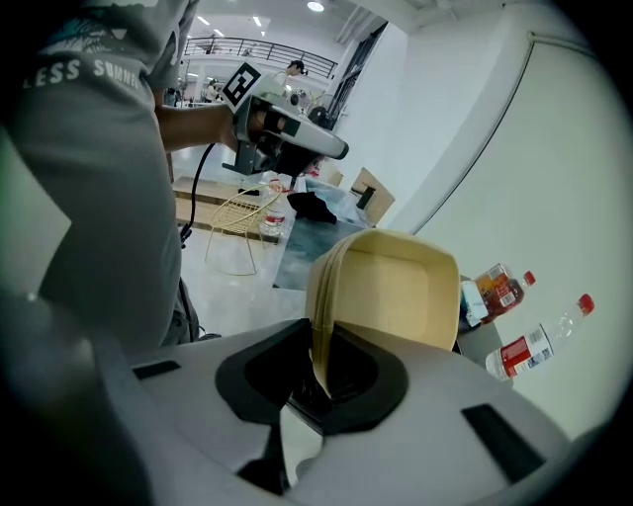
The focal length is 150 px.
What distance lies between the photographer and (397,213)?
2.670 ft

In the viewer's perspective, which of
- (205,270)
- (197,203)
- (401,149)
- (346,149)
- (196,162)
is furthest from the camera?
(196,162)

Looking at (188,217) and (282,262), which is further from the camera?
(188,217)

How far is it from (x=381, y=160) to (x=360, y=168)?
0.300 m

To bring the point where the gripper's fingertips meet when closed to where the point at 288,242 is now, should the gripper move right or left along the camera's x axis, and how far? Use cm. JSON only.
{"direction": "left", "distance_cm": 15.9}

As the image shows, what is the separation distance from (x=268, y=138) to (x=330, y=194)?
999 mm

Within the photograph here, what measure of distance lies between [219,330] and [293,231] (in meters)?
0.864

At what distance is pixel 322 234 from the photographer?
2.786ft

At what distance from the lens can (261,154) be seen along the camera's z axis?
0.195m

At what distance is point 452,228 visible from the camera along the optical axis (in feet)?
2.176

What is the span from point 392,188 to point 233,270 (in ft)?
4.557

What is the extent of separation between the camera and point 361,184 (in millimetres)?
1198

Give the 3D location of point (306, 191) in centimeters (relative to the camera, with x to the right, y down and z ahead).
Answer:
(-6.2, -35.3, 84.7)

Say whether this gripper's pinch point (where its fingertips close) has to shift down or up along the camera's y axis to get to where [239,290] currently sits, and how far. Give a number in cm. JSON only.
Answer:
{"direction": "down", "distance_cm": 26.7}

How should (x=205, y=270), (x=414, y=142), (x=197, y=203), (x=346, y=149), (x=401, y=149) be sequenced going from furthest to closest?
(x=197, y=203), (x=205, y=270), (x=401, y=149), (x=414, y=142), (x=346, y=149)

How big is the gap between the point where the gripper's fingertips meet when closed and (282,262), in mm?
925

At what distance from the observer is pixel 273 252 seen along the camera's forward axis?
1497 millimetres

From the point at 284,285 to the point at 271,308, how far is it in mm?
222

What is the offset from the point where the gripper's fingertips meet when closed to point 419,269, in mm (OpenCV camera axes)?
(123, -32, 41)

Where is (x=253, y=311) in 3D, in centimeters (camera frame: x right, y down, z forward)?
(-48.3, 47.0, 105.4)

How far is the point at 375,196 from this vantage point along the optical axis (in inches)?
38.92

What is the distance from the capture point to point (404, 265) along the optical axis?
0.479 feet

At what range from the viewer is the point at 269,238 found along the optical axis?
59.89 inches

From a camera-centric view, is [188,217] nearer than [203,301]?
No

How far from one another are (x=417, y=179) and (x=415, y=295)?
834mm

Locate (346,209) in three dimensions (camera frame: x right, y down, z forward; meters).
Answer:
(0.214, -0.298, 1.031)

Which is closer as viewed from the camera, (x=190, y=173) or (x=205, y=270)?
(x=205, y=270)
